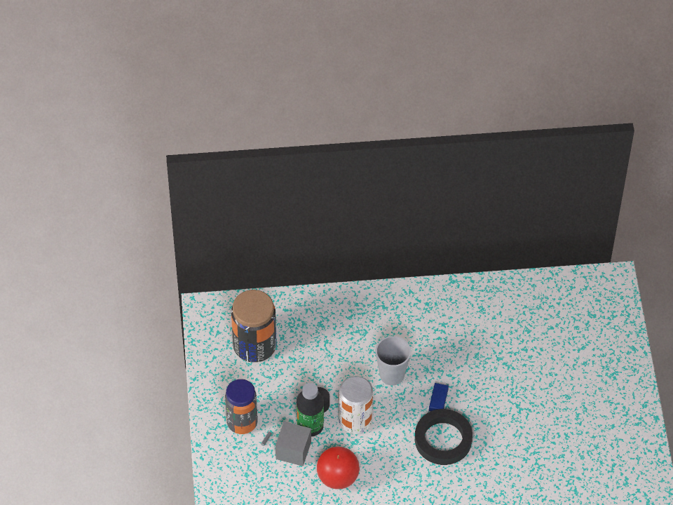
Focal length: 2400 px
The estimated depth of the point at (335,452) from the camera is 4.7 metres.
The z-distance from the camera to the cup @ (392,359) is 4.8 metres.
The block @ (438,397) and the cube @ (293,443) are 0.3 metres apart.
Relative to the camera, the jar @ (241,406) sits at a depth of 4.7 metres.
